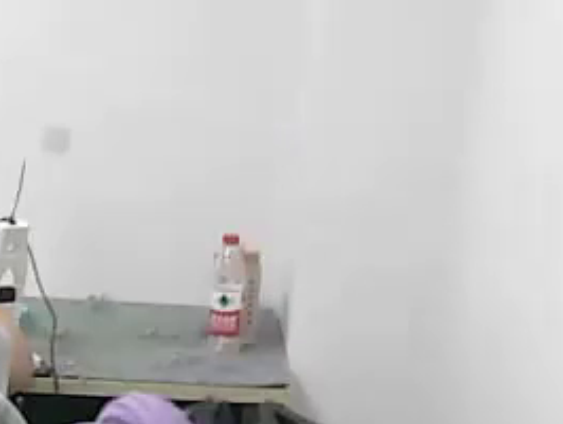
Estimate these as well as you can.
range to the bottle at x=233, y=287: 1.77 m
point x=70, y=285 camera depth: 2.06 m
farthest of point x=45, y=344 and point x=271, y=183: Point x=271, y=183
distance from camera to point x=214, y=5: 2.04 m
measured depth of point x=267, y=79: 2.05 m
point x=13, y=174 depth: 2.08 m
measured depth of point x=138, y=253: 2.06 m
